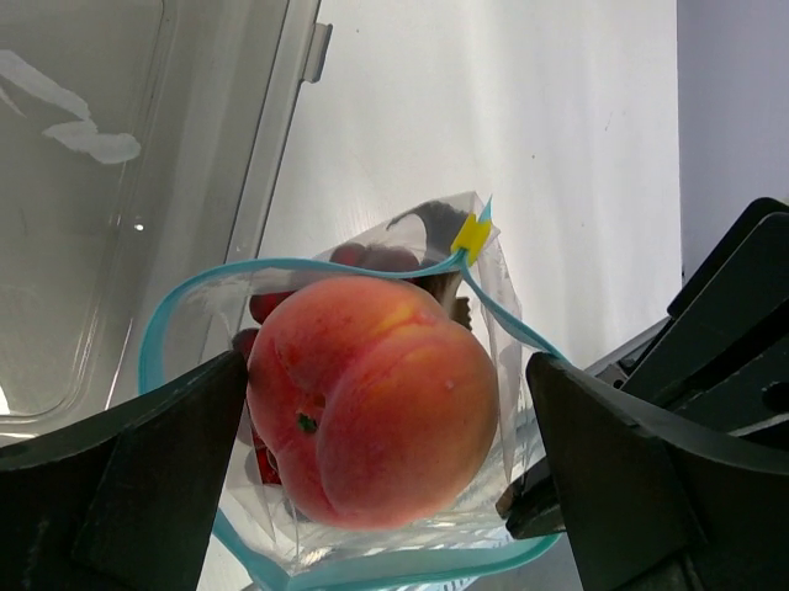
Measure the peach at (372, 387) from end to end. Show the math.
Physical size ≈ 6.9 cm
Edge pixels: (372, 278), (372, 528)
Size in the image = 528 − 278 = 250 px
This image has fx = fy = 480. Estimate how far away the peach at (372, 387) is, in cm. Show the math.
Depth = focal length × physical size ÷ size in the image = 480 × 6.9 ÷ 250 = 13.2 cm
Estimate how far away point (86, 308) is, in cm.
30.3
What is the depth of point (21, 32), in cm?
26.5
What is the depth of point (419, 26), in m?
0.412
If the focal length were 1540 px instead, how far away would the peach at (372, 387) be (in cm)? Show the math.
Depth = focal length × physical size ÷ size in the image = 1540 × 6.9 ÷ 250 = 42.5 cm
